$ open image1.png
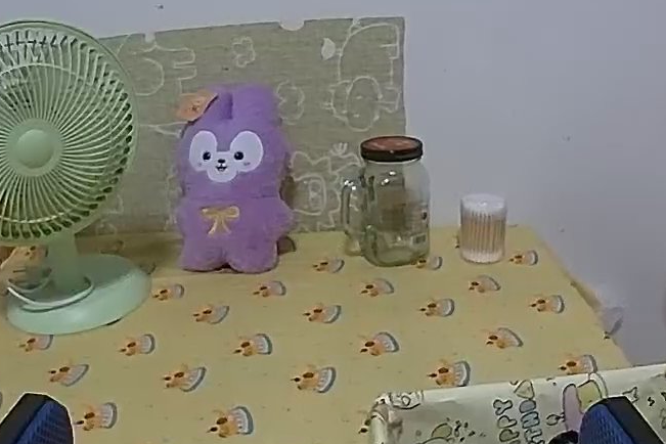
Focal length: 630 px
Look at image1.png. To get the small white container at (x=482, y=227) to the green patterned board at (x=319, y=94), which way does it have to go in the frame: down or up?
up
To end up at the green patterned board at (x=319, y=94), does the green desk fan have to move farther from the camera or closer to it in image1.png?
farther
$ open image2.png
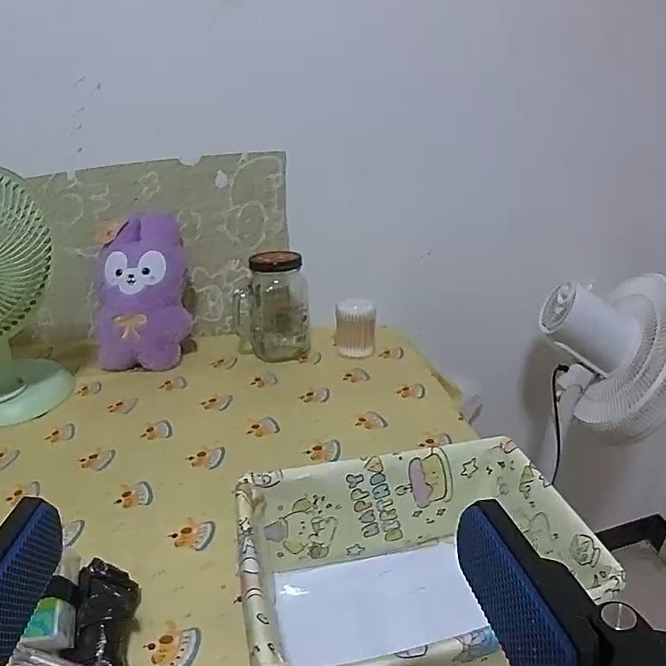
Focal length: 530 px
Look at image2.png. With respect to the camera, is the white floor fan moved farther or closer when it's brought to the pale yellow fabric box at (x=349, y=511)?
closer
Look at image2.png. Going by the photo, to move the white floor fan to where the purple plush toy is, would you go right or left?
left
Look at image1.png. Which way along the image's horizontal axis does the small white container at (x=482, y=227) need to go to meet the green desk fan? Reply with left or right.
left
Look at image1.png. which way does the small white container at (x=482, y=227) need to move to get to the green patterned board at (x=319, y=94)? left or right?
left
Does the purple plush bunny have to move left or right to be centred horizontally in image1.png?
right
